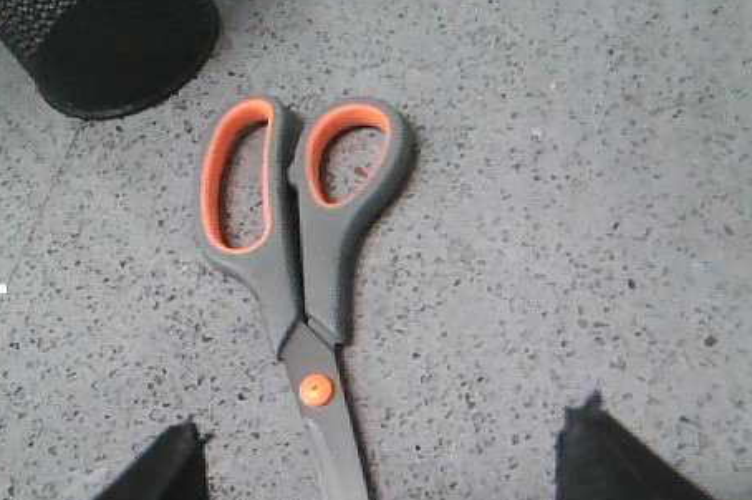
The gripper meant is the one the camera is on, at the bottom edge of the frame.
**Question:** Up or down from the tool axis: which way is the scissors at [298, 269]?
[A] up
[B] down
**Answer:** [B]

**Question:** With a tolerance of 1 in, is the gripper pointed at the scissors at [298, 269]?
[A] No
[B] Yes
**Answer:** [A]

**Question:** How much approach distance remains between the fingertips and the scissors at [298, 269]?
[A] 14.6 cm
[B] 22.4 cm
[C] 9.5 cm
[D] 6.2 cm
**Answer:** [A]

